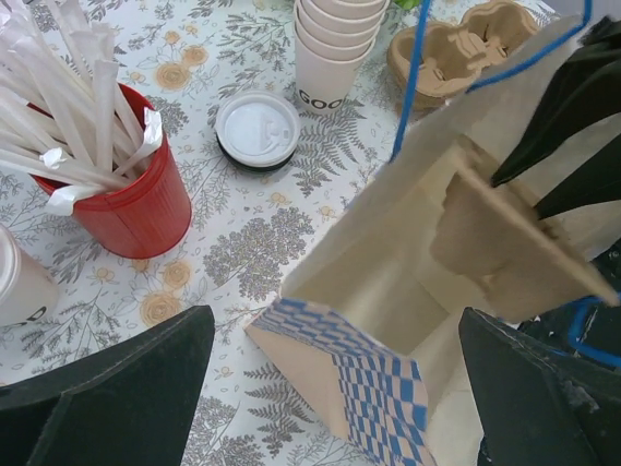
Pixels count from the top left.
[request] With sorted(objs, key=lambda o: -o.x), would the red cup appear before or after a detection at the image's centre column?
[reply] After
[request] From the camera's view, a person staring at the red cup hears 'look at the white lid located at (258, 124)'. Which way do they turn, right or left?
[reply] Right
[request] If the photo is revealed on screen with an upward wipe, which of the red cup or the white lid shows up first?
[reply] The red cup
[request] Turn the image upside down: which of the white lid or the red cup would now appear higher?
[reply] The red cup
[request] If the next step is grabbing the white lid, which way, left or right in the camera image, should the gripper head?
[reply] Left
